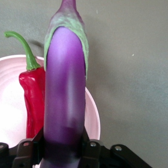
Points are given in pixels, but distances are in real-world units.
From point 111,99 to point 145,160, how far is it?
11.3 cm

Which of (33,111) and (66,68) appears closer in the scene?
(66,68)

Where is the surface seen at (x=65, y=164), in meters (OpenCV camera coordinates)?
(-0.015, 0.068, 0.118)

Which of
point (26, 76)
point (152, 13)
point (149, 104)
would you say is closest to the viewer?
point (26, 76)

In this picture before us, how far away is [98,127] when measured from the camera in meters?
0.187

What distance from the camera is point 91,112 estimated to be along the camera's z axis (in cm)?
18.8

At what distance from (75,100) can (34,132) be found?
91 millimetres

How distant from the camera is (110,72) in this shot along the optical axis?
202 millimetres

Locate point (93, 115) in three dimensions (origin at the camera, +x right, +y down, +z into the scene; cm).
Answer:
(1.2, 4.1, 18.7)

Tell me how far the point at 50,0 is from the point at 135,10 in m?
0.112

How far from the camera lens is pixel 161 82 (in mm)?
206

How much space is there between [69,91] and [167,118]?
176 millimetres

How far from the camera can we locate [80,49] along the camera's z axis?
109mm

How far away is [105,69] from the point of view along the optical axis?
201 millimetres

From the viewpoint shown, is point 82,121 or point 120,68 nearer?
point 82,121

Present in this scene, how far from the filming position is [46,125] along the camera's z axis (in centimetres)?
11.9

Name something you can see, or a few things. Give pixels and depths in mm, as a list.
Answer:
- purple eggplant (64, 98): 109 mm
- red chili (33, 101): 161 mm

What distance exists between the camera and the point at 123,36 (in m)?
0.194
